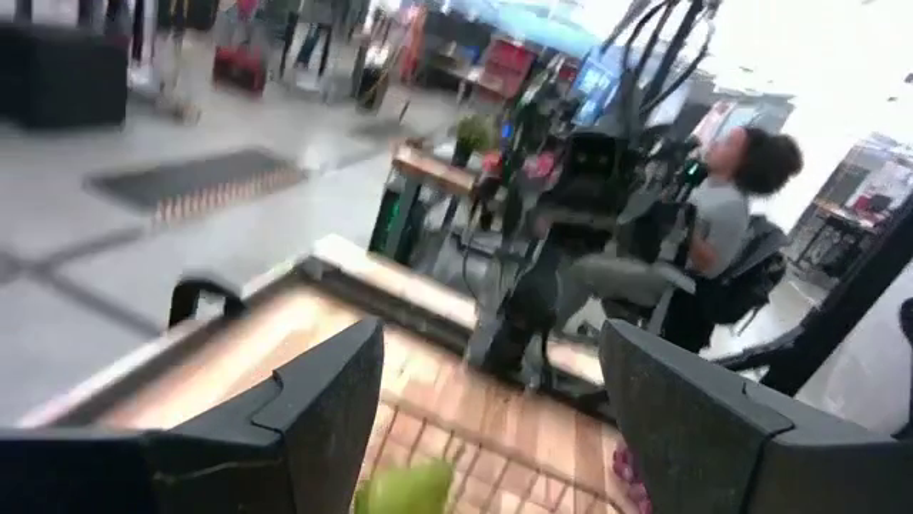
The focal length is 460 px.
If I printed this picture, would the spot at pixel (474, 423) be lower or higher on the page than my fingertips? Lower.
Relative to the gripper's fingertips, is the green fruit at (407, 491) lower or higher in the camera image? Lower.
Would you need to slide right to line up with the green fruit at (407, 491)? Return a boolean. False
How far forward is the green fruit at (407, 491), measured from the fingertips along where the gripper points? 0.207 m.
